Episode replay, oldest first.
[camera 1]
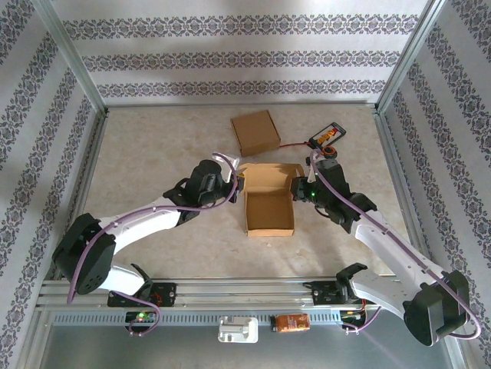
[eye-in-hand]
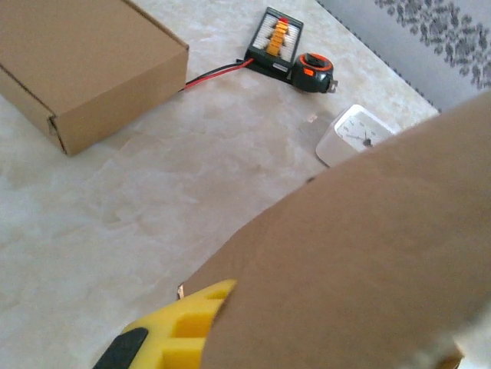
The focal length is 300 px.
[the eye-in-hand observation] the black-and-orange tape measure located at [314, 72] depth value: 15.4 in.
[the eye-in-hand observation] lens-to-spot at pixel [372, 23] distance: 24.1 in.
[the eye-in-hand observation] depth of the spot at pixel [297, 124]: 15.2 in.
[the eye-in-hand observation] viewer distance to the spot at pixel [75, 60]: 10.3 in.
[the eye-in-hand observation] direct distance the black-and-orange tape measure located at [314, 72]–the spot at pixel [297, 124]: 2.9 in.
